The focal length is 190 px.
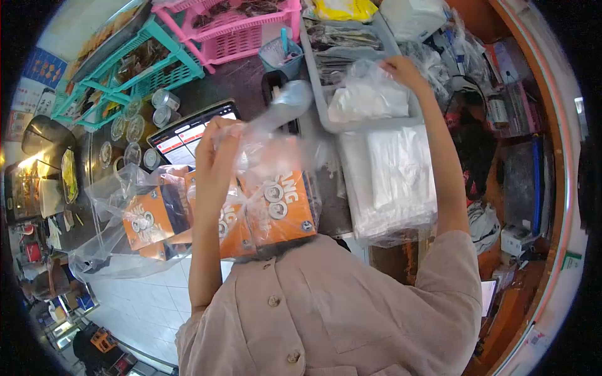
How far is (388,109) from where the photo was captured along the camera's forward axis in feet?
1.35

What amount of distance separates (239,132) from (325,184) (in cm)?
35.0

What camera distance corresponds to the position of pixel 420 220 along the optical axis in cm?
49.5

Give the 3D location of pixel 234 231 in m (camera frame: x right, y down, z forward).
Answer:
(-0.111, 0.080, 0.321)

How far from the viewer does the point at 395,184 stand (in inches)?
18.89

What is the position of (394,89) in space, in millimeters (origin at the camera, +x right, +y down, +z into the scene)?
(229, -228, 374)

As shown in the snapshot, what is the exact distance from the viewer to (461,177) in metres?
0.25

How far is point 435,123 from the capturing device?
27.3cm

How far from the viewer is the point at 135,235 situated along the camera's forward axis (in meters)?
0.32

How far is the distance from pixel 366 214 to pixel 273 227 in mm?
272

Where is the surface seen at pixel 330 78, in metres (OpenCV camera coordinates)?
(0.087, -0.284, 0.451)

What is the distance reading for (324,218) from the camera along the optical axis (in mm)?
515

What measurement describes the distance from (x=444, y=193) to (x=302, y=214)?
25.6 centimetres

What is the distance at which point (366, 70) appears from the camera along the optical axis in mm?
375

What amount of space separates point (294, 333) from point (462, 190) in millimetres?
330

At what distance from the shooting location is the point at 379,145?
1.491ft

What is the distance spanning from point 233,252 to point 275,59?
1.503ft

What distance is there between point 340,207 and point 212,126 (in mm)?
397
